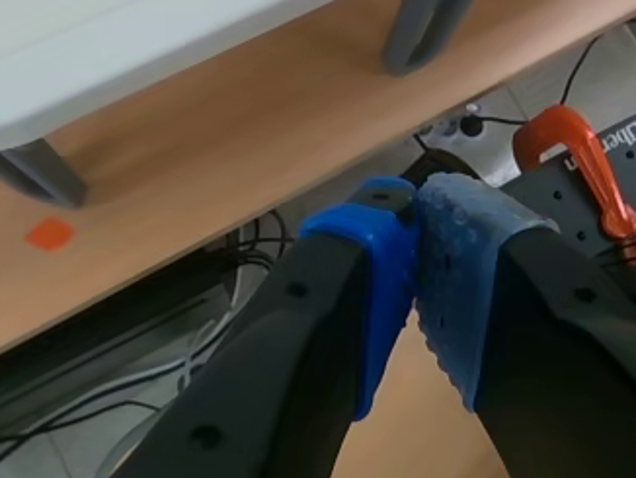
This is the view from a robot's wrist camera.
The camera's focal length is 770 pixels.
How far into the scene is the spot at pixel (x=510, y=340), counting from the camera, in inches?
~4.0 in.
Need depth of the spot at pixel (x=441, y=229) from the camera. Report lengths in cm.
~12.1 cm.
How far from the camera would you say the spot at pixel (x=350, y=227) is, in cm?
~10.9 cm.
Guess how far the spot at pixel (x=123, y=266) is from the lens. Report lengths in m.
~0.492 m.
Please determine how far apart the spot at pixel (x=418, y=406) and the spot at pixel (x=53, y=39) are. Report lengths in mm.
~315 mm.
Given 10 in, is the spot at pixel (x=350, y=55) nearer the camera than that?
No.
